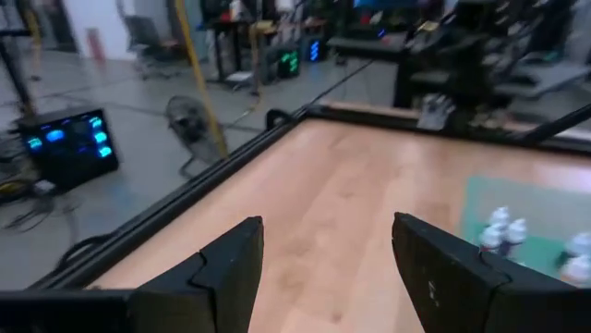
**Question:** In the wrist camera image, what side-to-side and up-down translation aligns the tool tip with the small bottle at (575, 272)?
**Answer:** right 260 mm, down 137 mm

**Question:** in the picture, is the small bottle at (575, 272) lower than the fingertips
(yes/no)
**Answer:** yes

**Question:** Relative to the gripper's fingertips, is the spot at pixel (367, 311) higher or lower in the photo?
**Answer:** lower

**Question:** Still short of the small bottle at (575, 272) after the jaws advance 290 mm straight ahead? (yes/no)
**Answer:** no

